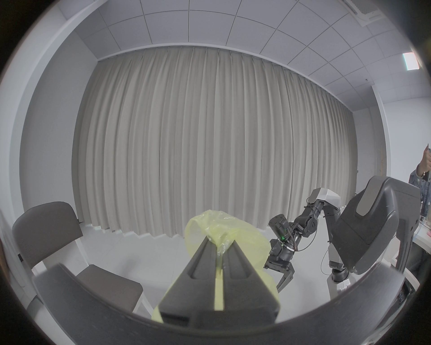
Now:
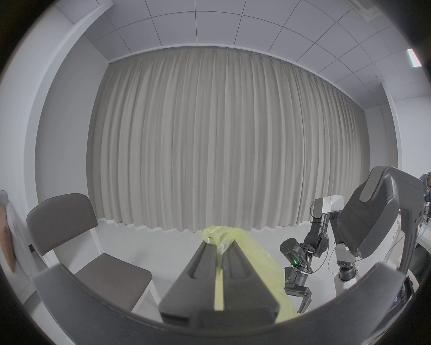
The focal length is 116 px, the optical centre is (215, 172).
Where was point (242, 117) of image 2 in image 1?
[231, 119]
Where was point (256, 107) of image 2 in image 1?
[245, 109]
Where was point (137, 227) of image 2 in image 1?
[125, 233]
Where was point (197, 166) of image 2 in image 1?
[185, 169]
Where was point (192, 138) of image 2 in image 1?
[181, 140]
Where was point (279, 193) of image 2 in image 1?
[269, 195]
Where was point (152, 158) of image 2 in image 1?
[138, 161]
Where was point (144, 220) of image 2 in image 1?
[131, 226]
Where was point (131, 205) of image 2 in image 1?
[118, 211]
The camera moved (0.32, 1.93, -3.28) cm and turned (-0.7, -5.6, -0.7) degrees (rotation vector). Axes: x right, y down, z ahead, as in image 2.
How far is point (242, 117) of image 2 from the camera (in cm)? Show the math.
Same point in image 1: (231, 119)
Lens distortion: too large to triangulate
Estimated depth ≈ 133.1 cm
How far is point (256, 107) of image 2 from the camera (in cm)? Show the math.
Same point in image 1: (245, 109)
Lens distortion: too large to triangulate
Estimated depth ≈ 131.1 cm
